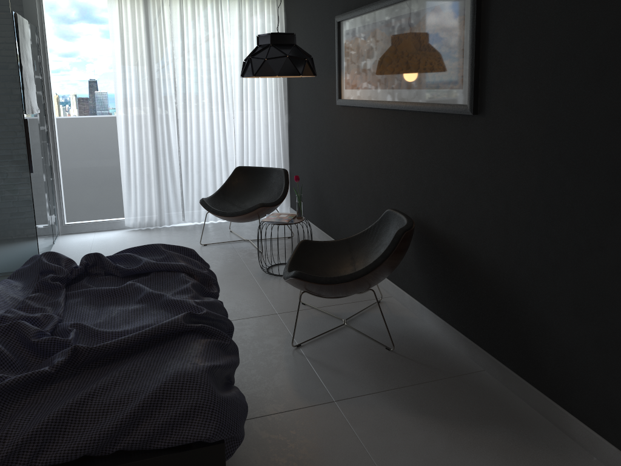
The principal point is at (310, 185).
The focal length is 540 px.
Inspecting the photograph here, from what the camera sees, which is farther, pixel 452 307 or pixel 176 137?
pixel 176 137

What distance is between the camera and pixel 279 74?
386 centimetres

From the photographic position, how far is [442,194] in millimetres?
3129

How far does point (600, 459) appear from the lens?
2.14 m

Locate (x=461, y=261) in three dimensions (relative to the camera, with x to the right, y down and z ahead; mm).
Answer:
(842, 425, 2992)

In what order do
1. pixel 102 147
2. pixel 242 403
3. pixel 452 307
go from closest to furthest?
pixel 242 403
pixel 452 307
pixel 102 147

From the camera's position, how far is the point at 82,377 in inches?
74.9

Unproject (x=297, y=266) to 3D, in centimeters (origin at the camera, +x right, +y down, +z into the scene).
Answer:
(-8, 52, 346)

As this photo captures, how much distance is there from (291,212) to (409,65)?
3.18m

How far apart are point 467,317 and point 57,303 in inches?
82.7

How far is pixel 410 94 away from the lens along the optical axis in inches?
134

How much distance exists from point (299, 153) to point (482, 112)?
10.6 ft

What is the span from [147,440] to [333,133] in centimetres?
338

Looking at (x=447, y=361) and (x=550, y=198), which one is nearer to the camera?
(x=550, y=198)

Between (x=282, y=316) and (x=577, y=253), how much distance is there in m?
1.95

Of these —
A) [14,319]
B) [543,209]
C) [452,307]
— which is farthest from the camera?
[452,307]

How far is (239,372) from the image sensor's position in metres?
2.85

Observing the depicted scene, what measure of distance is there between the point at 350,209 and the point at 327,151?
686 mm

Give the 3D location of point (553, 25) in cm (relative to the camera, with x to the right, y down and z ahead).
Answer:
(101, -66, 222)

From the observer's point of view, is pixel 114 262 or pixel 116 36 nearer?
pixel 114 262

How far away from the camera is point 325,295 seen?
3.11 meters

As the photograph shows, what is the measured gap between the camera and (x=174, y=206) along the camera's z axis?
5.87 meters

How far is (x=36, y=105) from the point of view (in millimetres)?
4805
